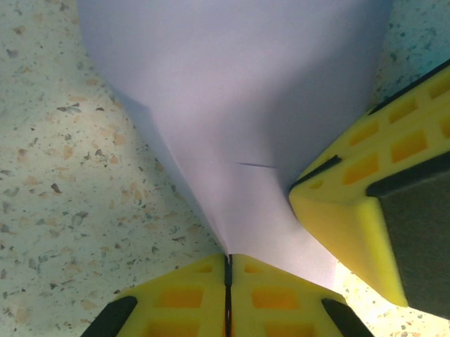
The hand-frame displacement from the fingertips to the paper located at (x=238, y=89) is zero centimetres to the right, five centimetres up and three centimetres forward.
